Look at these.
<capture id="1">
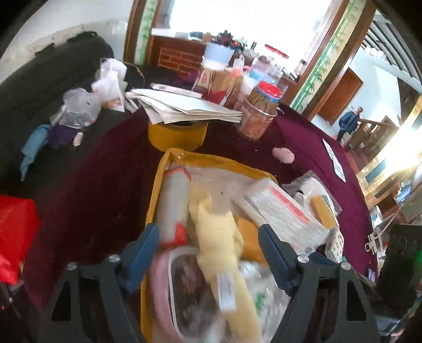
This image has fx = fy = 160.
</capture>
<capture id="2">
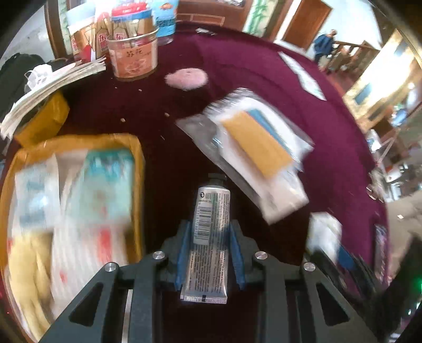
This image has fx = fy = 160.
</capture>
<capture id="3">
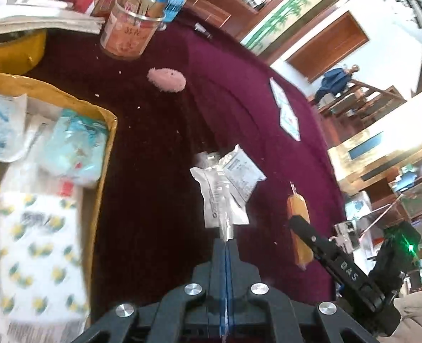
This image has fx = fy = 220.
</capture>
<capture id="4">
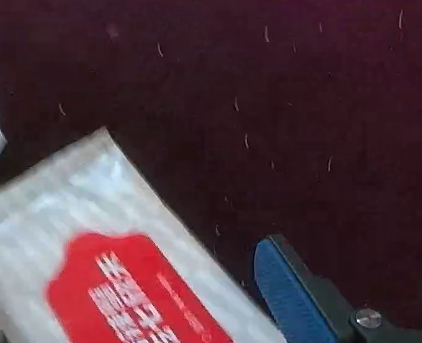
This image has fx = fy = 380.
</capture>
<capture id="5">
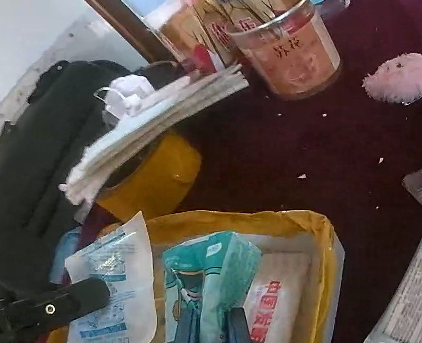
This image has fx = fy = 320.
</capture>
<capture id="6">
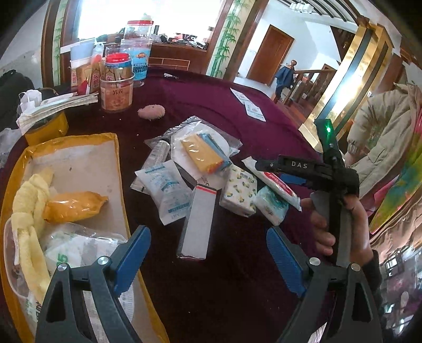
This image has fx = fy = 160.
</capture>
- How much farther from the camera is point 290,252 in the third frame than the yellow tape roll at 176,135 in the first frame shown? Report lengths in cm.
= 7.0
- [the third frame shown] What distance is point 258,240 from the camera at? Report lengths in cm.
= 28.4
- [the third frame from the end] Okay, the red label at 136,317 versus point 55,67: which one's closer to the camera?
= red label at 136,317
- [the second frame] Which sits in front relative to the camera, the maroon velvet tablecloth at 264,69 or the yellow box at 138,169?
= yellow box
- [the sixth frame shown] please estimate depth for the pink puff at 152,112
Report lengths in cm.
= 30.2
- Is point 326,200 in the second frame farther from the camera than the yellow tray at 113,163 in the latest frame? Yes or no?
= no
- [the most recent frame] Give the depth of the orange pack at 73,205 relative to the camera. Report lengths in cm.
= 12.5
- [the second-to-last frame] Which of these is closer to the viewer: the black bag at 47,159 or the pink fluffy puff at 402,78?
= pink fluffy puff
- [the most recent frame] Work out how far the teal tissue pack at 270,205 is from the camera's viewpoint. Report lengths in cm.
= 21.9
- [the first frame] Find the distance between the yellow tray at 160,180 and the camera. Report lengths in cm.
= 17.6
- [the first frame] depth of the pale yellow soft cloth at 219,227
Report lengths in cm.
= 15.2
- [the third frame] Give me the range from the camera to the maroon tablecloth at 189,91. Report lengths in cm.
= 35.1
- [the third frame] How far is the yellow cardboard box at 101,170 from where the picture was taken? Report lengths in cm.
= 16.5
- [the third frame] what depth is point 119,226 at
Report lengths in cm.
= 18.7
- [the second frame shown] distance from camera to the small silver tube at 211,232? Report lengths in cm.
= 10.9
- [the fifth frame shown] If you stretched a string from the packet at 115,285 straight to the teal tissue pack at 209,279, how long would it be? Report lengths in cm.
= 9.2
